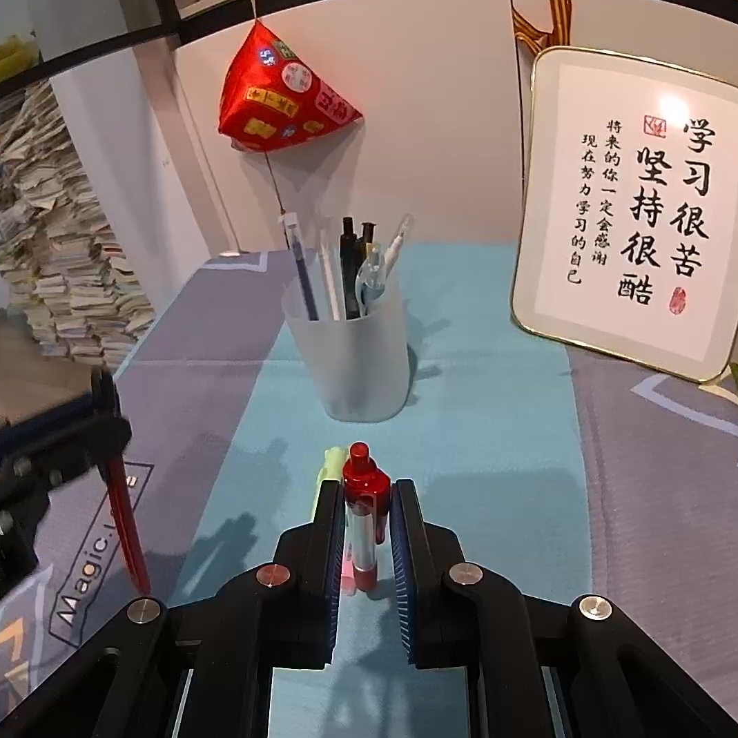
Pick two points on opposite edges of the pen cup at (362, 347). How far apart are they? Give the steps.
True span ≈ 6.7 cm
Endpoints: (300, 354), (406, 343)
Span in pixels = √((406 - 300)² + (354 - 343)²) = 107 px
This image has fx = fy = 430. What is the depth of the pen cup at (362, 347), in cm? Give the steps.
Depth = focal length × true span / span in pixels = 430 × 6.7 / 107 = 26.9 cm
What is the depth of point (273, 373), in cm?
35.3
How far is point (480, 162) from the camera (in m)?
0.547
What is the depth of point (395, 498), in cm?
11.4
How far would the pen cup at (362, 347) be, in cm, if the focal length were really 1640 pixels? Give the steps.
Depth = focal length × true span / span in pixels = 1640 × 6.7 / 107 = 102.7 cm
